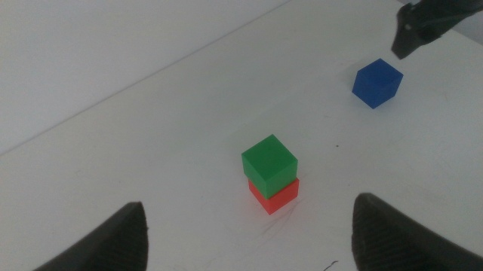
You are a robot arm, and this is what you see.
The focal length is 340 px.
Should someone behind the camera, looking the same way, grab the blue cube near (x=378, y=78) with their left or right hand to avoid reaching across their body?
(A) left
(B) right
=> B
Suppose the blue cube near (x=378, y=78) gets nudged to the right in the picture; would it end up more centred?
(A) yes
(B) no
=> B
